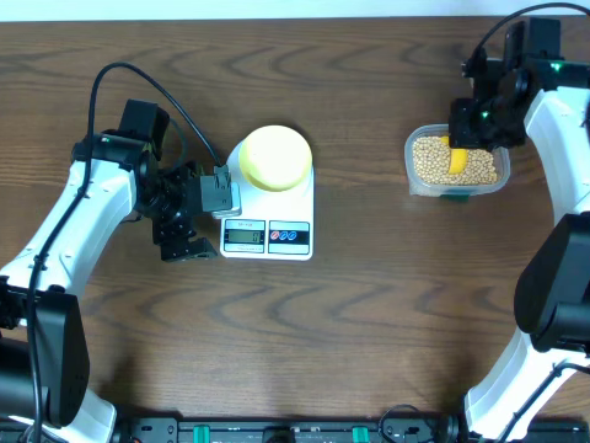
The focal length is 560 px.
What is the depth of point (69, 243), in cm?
49.6
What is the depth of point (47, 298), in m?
0.442
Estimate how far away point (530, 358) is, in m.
0.546
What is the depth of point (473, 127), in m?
0.771
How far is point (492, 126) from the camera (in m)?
0.730
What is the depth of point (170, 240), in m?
0.749
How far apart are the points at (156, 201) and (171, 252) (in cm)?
9.3
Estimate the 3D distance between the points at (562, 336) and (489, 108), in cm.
33.4
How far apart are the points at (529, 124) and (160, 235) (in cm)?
46.2
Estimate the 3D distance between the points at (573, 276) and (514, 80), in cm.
24.7
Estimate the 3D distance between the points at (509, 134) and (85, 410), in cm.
62.2
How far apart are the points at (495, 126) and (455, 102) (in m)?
0.075
